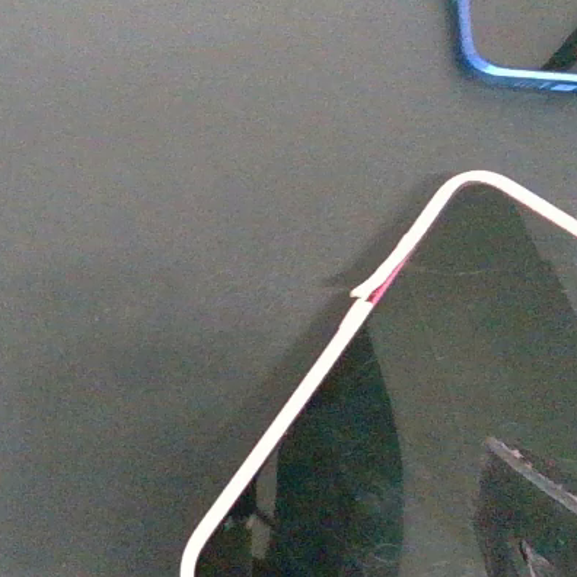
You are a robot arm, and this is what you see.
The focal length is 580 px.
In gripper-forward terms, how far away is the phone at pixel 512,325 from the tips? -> I'd say 7.7 cm.
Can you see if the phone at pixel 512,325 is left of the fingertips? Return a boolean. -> false
